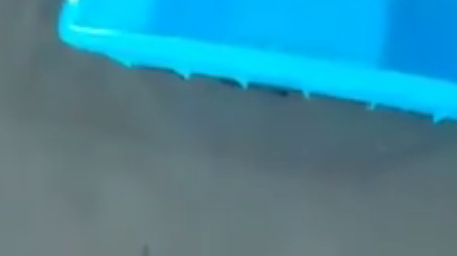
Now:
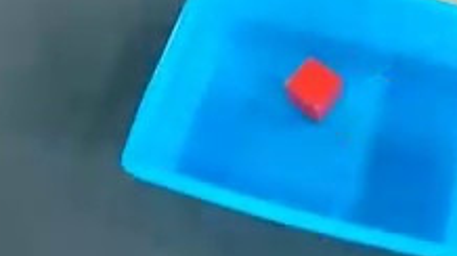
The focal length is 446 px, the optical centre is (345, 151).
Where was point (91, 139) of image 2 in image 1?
[41, 26]
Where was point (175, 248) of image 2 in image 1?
[146, 140]
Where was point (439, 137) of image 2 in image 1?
out of view
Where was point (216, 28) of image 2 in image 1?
out of view
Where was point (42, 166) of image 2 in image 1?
out of view
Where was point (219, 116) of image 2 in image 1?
out of view
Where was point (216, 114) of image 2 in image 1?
out of view
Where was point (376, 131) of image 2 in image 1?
out of view
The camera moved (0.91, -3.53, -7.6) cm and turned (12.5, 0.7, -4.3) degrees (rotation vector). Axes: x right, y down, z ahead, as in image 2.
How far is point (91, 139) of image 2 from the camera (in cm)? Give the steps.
Same point in image 1: (41, 26)
Lens distortion: too large to triangulate
Depth ≈ 32.6 cm
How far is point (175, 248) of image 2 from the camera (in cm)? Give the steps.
Same point in image 1: (146, 140)
Lens distortion: too large to triangulate
Depth ≈ 30.4 cm
